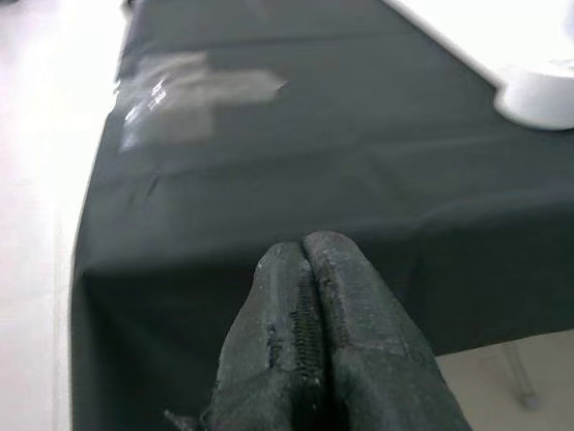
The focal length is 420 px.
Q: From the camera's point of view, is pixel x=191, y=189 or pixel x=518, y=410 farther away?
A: Pixel x=518, y=410.
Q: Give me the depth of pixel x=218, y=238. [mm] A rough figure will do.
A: 281 millimetres.
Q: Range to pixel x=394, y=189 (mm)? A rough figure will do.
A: 311 millimetres.
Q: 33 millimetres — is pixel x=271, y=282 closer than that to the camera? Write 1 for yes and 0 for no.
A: 0
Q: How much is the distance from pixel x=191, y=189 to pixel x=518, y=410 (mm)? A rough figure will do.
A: 964 millimetres.
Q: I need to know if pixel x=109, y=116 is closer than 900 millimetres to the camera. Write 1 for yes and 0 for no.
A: 1
